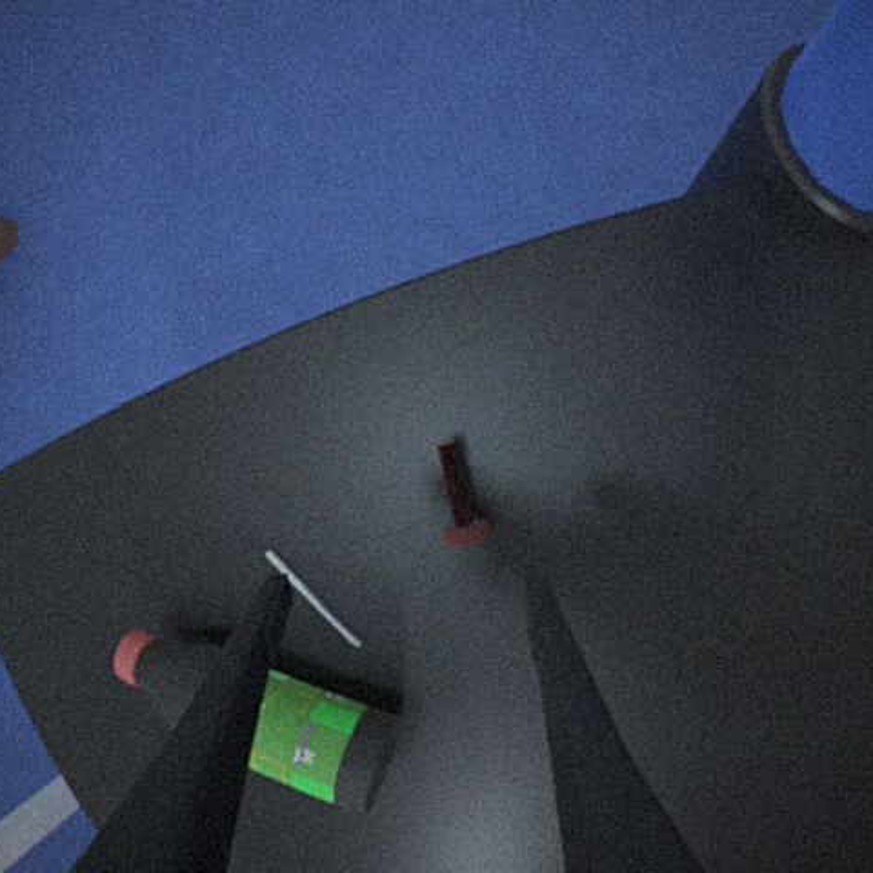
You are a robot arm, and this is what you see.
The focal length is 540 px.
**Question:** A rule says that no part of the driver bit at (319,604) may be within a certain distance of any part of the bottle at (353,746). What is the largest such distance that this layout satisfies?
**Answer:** 1.0 inches.

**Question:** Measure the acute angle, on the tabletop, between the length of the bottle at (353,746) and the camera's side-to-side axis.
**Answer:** 12°.

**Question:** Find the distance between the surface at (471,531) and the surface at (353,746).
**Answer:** 4.2 inches.

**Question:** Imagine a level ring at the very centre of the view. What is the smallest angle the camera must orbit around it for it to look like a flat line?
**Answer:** 76°.

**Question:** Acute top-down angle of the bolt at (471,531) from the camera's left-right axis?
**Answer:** 77°.

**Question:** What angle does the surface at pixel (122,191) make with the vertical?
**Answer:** 90°.

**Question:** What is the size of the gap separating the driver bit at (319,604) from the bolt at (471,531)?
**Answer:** 2.7 inches.

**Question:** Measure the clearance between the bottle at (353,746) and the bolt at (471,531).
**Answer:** 3.4 inches.

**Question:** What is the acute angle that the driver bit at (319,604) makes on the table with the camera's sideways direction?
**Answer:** 43°.

